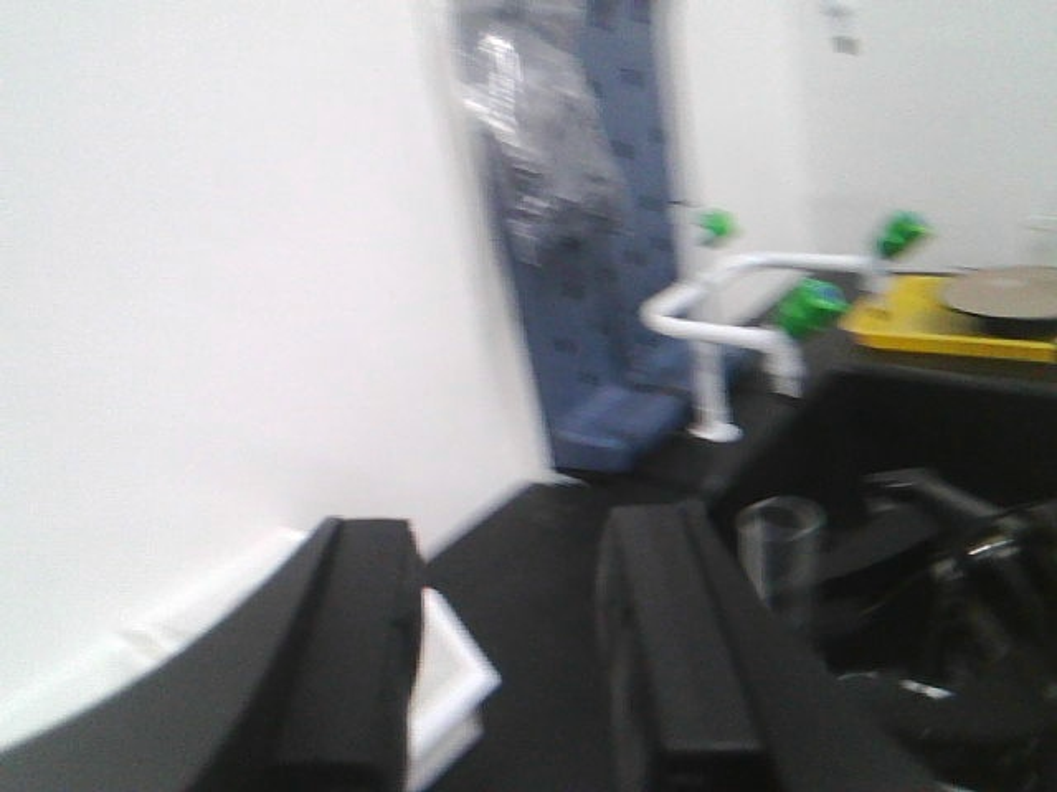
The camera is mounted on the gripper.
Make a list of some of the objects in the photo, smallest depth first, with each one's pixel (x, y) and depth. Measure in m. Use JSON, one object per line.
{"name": "clear plastic bag", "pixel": [559, 179], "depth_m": 0.835}
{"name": "white faucet", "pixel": [687, 309], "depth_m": 0.918}
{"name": "black sink", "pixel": [995, 441], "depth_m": 1.001}
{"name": "blue pegboard rack", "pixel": [610, 386], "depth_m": 1.040}
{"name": "yellow tray", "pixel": [910, 317], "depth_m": 1.169}

